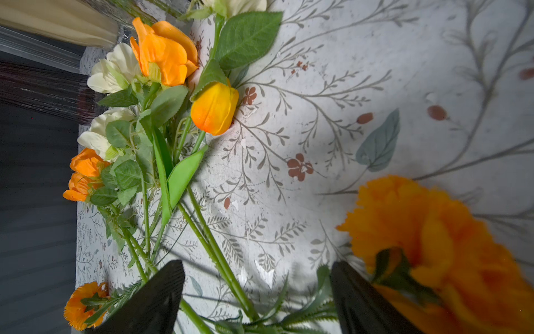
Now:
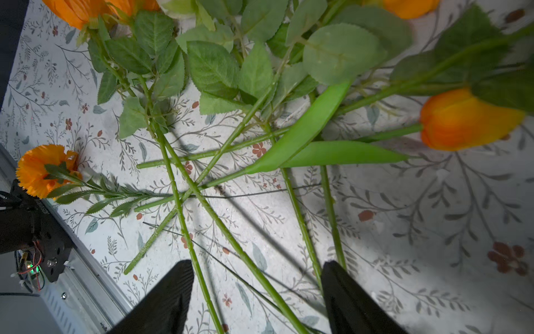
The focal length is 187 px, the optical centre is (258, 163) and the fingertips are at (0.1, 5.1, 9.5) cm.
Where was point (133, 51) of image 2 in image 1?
[104, 193]
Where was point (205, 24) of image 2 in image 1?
[120, 154]
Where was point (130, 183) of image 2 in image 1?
[130, 282]
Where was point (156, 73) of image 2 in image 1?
[121, 196]
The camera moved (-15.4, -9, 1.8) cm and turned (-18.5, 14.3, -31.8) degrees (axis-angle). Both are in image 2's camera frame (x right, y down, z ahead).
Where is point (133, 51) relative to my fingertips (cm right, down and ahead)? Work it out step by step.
Match in image 1: (104, 193)
Lens distortion: small
Corrected for the turn = (104, 193) rotated by (18.5, -14.3, 31.8) degrees = (14, -5)
Shift in x = 14 - 133 = -119 px
Pixels from centre = 14 - 258 = -244 px
Depth = (focal length * move right - pixels from centre * move ahead) / shift = (187 * (-15.4) - (-244) * 1.8) / (-119) = (-2879.8 - (-439.2)) / (-119) = -2440.6 / (-119) = 20.5 cm
Right of the camera ≈ -13.7 cm
Down from the camera ≈ -11.4 cm
From the fingertips = (right, down, depth) - fingertips = (-13.7, -11.4, 20.5) - (0.1, 5.1, 9.5) = (-13.8, -16.5, 11.0) cm
Between the fingers? no
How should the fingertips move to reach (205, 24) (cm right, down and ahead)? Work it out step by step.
Match in image 1: (120, 154)
Lens distortion: small
Corrected for the turn = (120, 154) rotated by (18.5, -14.3, 31.8) degrees = (57, -45)
Shift in x = 57 - 205 = -148 px
Pixels from centre = 57 - 258 = -201 px
Depth = (focal length * move right - pixels from centre * move ahead) / shift = (187 * (-15.4) - (-201) * 1.8) / (-148) = (-2879.8 - (-361.8)) / (-148) = -2518 / (-148) = 17.0 cm
Right of the camera ≈ -4.8 cm
Down from the camera ≈ -11.7 cm
From the fingertips = (right, down, depth) - fingertips = (-4.8, -11.7, 17.0) - (0.1, 5.1, 9.5) = (-4.9, -16.8, 7.5) cm
Between the fingers? no
